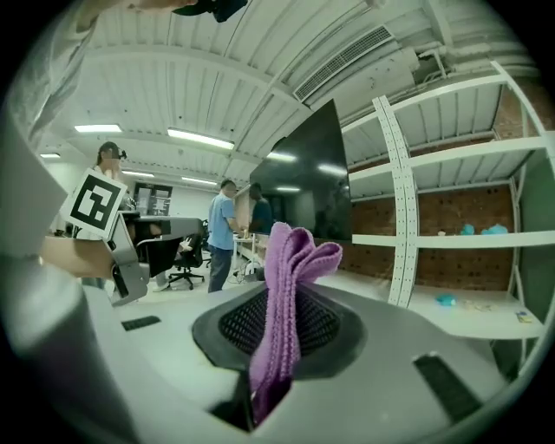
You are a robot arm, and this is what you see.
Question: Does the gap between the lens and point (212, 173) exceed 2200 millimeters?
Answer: Yes

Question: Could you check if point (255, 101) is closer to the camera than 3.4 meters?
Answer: Yes

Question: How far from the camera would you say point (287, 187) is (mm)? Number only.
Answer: 823

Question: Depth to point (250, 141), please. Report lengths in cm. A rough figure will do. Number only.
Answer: 258

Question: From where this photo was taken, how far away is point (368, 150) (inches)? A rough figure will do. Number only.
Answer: 42

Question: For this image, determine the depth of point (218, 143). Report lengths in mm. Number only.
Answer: 2017

